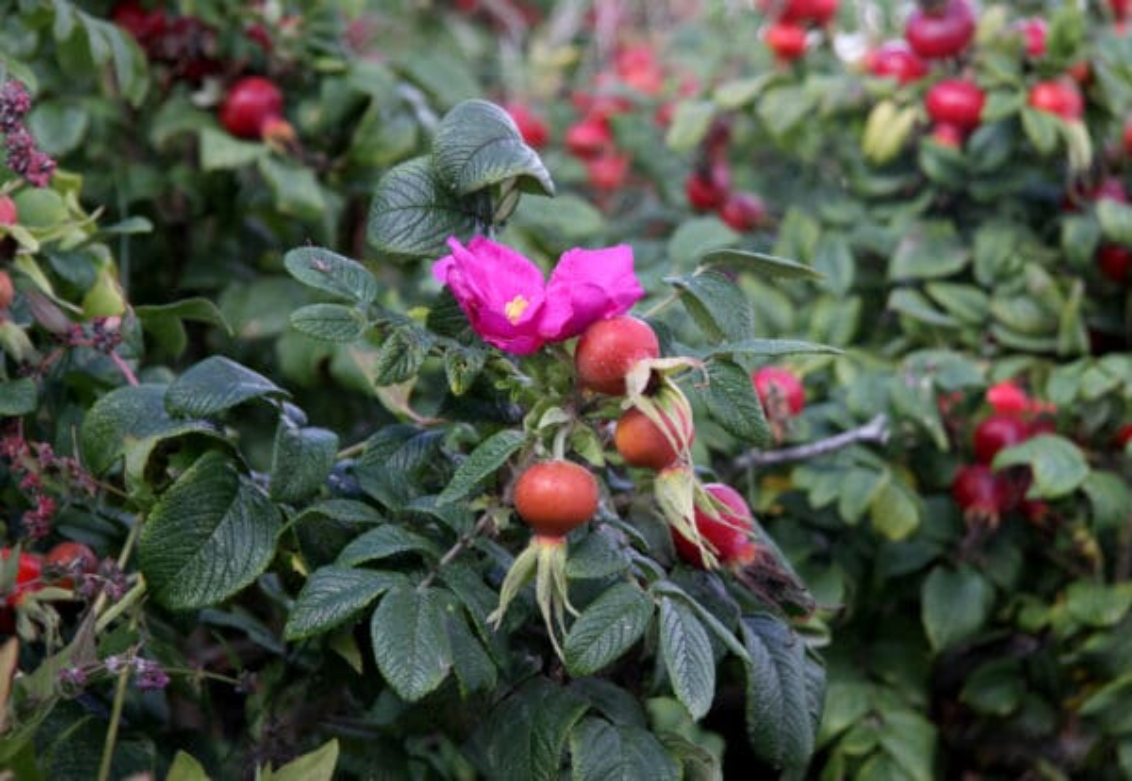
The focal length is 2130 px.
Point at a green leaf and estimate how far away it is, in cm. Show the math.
Location: (208, 536)
Endpoints: (165, 606), (244, 478)
Apparent size = sqrt((244 - 165)^2 + (606 - 478)^2) = 150 px
Real size: about 4.3 cm
Distance = focal length * real size / apparent size = 2130 * 4.3 / 150 = 61.1 cm
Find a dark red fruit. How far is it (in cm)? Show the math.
Location: (614, 353)
Endpoints: (578, 380), (648, 325)
Apparent size = sqrt((648 - 578)^2 + (380 - 325)^2) = 89 px
Real size: about 2.4 cm
Distance = focal length * real size / apparent size = 2130 * 2.4 / 89 = 57.4 cm
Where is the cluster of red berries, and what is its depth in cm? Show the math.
Location: (987, 444)
Endpoints: (985, 523), (1019, 387)
Apparent size = sqrt((1019 - 985)^2 + (523 - 387)^2) = 140 px
Real size: about 5.7 cm
Distance = focal length * real size / apparent size = 2130 * 5.7 / 140 = 86.7 cm
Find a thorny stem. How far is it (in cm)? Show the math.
Location: (815, 448)
Endpoints: (731, 466), (887, 427)
Apparent size = sqrt((887 - 731)^2 + (466 - 427)^2) = 161 px
Real size: about 6.5 cm
Distance = focal length * real size / apparent size = 2130 * 6.5 / 161 = 86.0 cm
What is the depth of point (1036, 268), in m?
0.95
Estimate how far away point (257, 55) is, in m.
0.93
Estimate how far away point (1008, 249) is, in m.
0.97
